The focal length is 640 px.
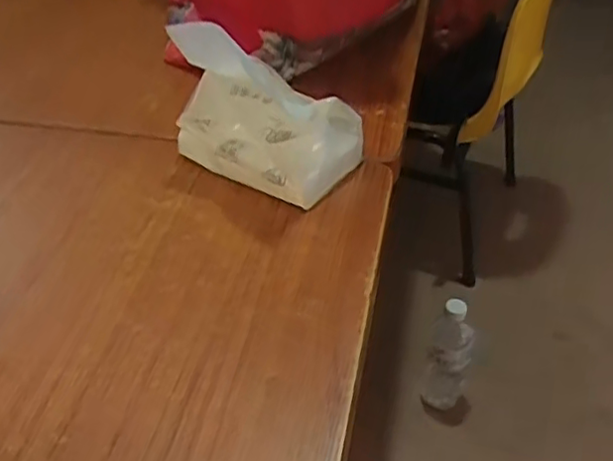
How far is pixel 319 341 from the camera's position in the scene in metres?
0.400

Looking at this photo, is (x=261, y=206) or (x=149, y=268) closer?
(x=149, y=268)

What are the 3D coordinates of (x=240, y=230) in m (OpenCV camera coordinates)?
(-0.047, 0.000, 0.459)

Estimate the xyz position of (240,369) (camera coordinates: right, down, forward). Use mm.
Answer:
(-39, 83, 382)

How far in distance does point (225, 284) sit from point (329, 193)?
11.8 cm

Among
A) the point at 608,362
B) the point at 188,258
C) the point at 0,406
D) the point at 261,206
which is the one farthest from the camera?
the point at 608,362

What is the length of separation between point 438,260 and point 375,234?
0.787 m

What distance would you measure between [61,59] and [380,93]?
0.334m

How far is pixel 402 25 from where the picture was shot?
2.171 ft

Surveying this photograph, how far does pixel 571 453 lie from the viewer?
1.153m

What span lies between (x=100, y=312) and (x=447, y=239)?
0.880 meters

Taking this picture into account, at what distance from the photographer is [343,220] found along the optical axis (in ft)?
1.584

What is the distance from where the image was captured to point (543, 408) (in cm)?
112.9

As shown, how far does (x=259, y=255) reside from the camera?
44.3 cm

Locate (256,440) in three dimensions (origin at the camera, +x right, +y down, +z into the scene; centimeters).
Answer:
(-2.7, 11.3, 34.5)

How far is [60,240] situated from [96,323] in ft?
0.313

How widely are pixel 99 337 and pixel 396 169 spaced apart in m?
0.271

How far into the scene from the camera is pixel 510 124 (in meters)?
1.386

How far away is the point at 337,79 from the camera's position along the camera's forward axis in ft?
2.229

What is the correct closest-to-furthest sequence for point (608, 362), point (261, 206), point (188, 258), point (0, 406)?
1. point (0, 406)
2. point (188, 258)
3. point (261, 206)
4. point (608, 362)

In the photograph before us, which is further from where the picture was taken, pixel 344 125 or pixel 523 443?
pixel 523 443

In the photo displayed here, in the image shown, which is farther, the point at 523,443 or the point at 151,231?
the point at 523,443

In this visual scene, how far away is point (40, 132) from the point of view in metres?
0.582
